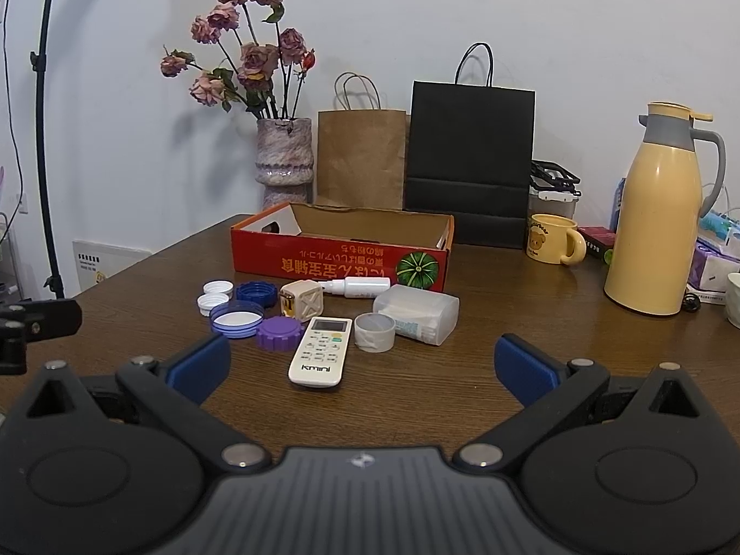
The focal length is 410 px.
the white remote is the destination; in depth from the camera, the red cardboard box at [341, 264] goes closer
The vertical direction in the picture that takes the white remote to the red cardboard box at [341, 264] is up.
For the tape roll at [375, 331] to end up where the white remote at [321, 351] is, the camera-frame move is 53 mm left, 8 mm down and 57 mm back.
